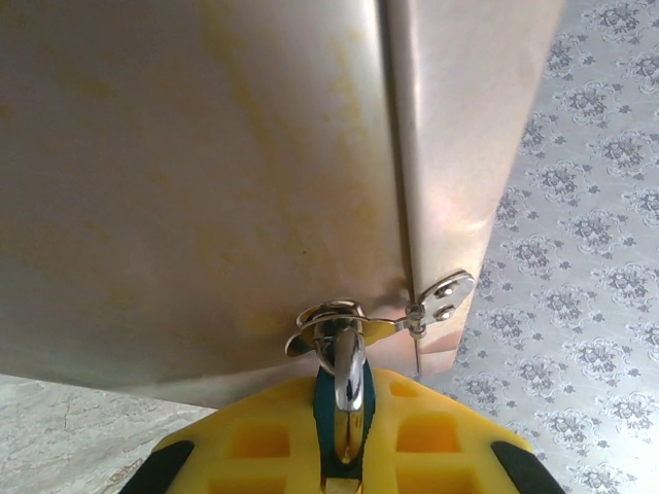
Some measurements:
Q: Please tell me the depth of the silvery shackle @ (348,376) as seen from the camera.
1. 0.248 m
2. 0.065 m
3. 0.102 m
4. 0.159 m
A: 2
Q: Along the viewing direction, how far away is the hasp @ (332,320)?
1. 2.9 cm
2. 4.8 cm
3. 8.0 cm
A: 3
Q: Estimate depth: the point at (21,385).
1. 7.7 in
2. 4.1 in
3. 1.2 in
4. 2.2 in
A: 1
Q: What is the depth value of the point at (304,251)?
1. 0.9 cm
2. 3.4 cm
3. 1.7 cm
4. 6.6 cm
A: 4
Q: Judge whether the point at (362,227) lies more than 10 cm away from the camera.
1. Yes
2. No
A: 2
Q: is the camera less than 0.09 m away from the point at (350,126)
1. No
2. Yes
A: 2
